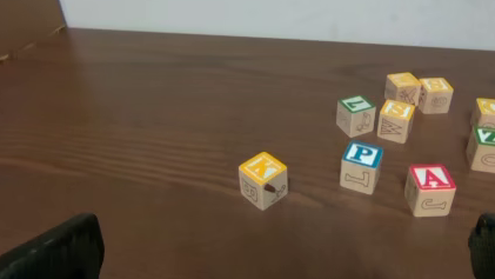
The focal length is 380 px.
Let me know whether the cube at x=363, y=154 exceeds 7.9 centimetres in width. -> No.
